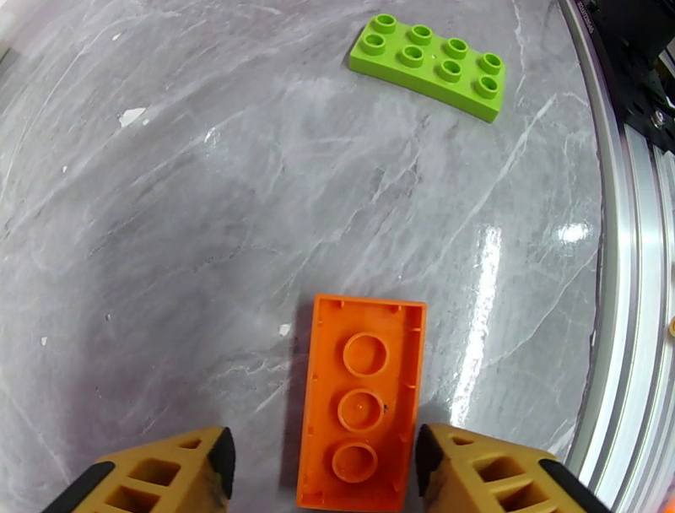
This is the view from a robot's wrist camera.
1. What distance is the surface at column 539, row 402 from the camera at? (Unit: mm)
about 103 mm
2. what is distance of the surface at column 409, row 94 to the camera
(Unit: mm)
about 125 mm
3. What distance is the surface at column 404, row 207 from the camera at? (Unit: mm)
about 116 mm
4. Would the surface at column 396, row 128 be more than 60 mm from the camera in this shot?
yep
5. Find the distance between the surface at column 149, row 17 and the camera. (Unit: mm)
about 141 mm
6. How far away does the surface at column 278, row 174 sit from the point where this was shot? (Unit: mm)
about 119 mm
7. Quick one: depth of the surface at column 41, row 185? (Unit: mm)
about 122 mm
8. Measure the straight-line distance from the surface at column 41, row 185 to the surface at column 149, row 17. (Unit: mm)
about 112 mm
